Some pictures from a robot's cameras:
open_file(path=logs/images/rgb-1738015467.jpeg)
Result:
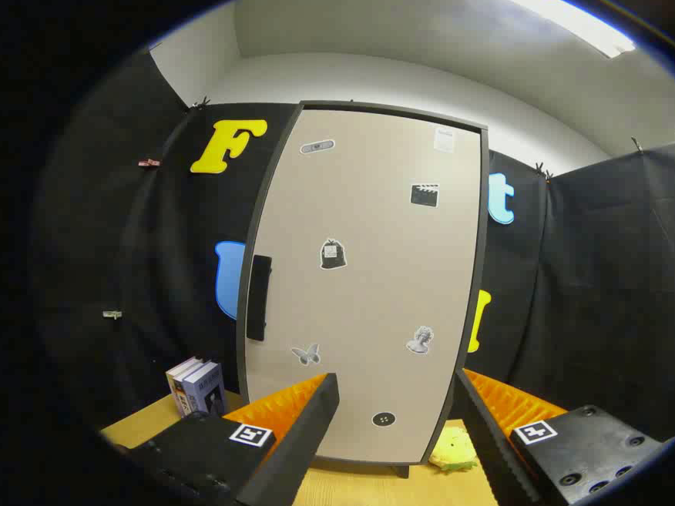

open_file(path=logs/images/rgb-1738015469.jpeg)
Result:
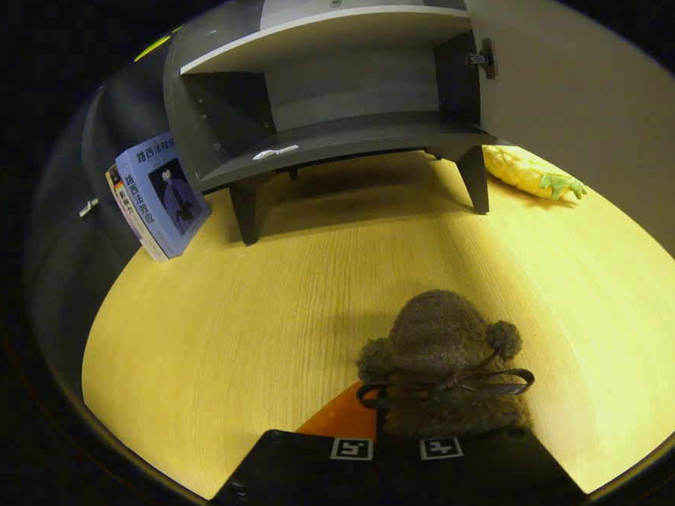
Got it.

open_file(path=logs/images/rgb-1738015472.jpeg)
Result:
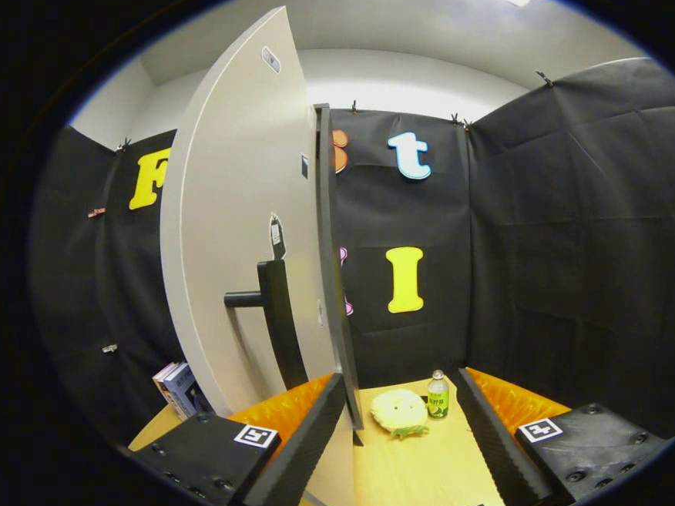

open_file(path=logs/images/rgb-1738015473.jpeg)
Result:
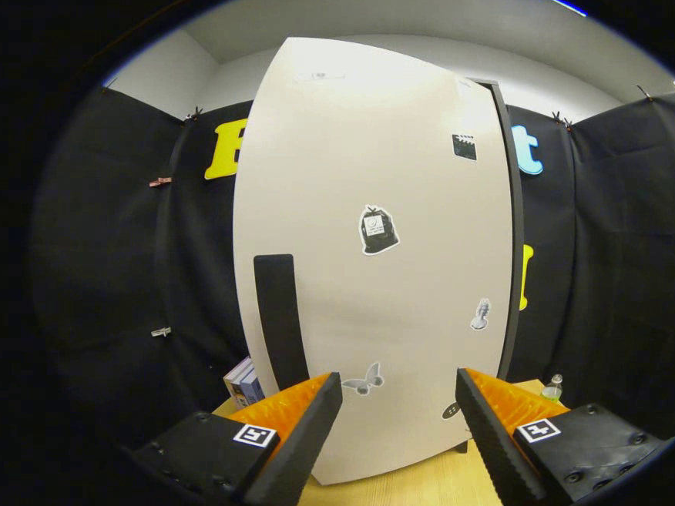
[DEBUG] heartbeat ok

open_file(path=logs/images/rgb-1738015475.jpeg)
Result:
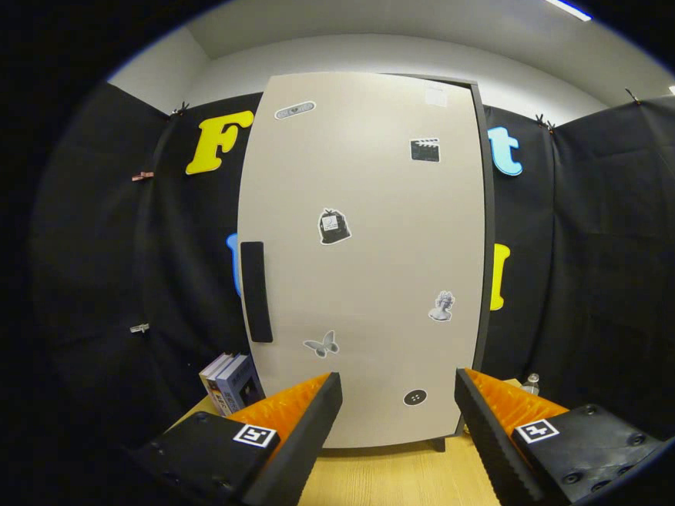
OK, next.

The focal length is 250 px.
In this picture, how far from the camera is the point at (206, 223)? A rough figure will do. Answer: 82 cm
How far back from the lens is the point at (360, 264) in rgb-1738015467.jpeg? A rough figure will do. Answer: 38 cm
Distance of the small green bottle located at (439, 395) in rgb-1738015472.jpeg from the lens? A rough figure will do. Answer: 48 cm
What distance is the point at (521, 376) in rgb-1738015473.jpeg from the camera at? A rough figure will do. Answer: 73 cm
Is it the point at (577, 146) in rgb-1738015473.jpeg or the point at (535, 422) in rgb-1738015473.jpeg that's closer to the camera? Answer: the point at (535, 422) in rgb-1738015473.jpeg
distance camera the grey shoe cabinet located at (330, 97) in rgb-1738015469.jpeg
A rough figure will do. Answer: 44 cm
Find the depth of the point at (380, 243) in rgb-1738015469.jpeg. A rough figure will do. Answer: 29 cm
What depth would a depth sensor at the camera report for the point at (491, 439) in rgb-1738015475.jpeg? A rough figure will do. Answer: 6 cm
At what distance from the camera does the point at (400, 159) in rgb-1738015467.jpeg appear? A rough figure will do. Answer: 40 cm
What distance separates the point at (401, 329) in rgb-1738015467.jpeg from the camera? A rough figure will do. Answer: 36 cm
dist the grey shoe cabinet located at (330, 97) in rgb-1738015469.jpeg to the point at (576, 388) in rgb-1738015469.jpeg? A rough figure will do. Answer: 64 cm
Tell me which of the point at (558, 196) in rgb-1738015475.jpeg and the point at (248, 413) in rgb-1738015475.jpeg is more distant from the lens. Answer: the point at (558, 196) in rgb-1738015475.jpeg
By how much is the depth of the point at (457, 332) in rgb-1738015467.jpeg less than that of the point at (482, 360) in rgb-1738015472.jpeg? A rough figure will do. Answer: 50 cm
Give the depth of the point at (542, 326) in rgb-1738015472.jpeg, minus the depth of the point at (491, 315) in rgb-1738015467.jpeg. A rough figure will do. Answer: -22 cm
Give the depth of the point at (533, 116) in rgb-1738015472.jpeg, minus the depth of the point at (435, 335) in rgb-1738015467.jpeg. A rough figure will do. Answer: 19 cm
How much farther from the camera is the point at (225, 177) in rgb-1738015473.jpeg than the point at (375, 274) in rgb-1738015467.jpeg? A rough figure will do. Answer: 47 cm
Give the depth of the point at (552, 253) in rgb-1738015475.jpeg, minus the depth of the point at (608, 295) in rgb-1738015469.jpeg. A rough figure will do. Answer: 60 cm
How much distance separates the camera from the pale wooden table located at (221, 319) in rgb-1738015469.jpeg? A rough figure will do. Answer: 28 cm
